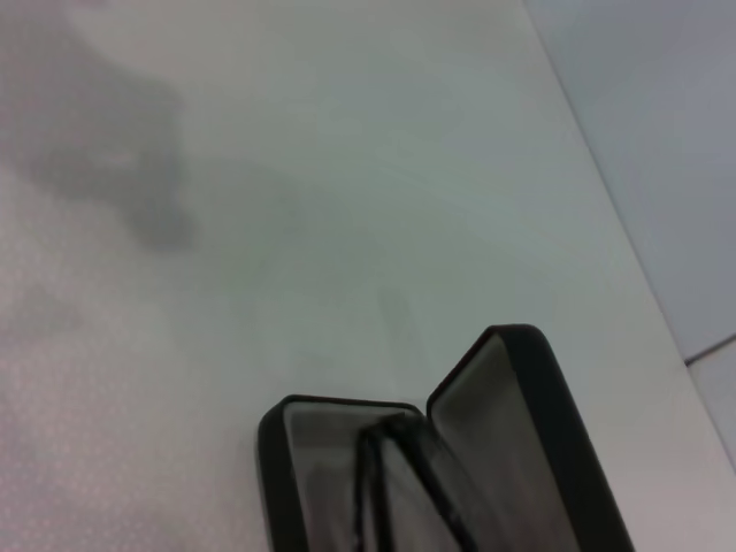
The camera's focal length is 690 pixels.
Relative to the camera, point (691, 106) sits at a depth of 43 cm.
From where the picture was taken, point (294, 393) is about 25 cm away.
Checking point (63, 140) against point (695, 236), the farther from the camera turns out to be point (695, 236).
